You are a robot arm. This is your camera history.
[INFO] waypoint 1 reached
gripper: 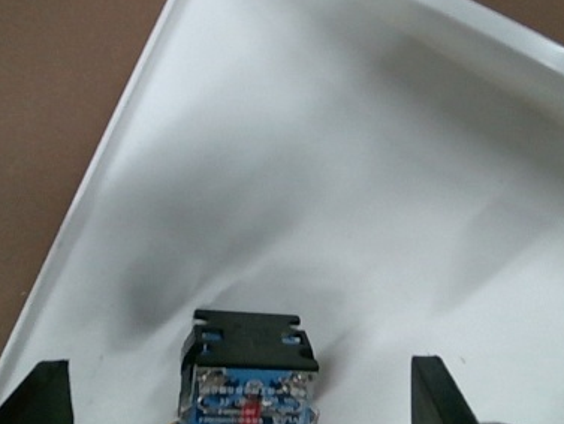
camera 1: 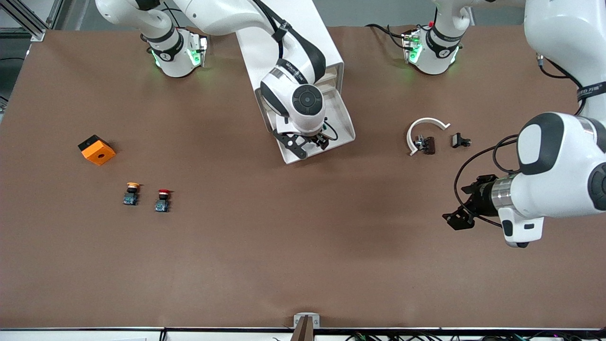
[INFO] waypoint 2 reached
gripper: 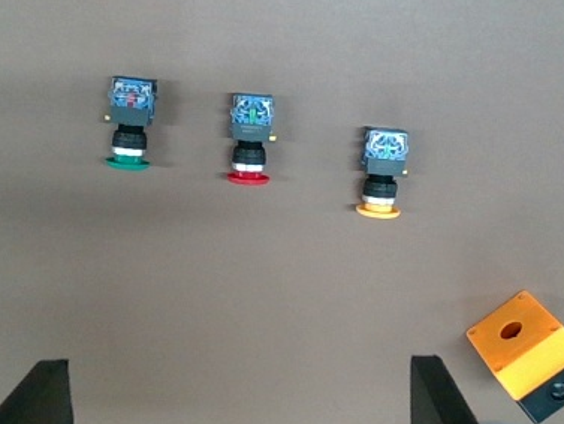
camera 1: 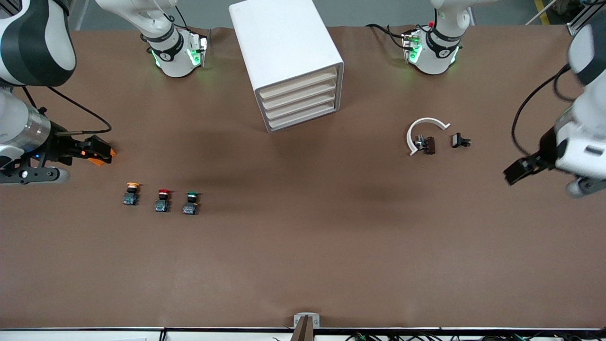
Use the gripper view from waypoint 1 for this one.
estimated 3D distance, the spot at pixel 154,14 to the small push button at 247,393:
143mm.
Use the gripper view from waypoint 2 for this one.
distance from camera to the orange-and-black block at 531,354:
502mm.
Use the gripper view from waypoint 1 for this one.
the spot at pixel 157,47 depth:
148mm.
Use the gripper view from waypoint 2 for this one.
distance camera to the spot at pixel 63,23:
479mm.
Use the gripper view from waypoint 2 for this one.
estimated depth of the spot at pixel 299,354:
578mm.
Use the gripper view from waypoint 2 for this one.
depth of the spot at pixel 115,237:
537mm.
